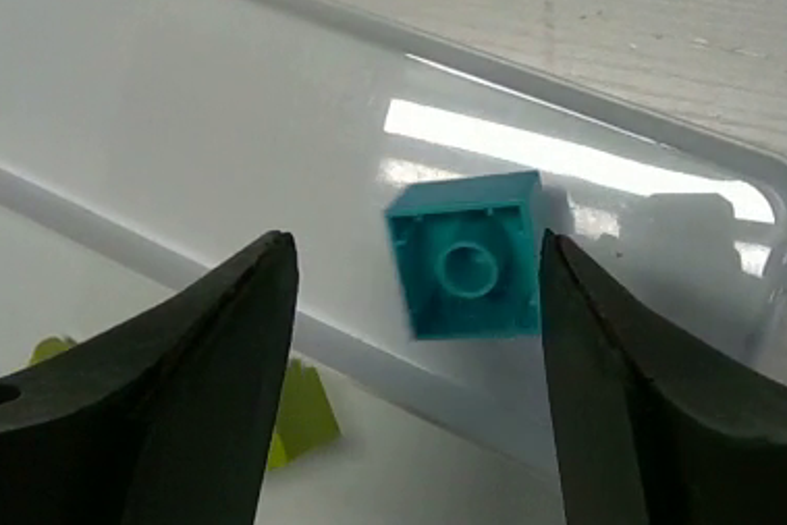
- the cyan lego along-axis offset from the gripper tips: 0.9 in
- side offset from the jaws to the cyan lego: Right by 0.4 in
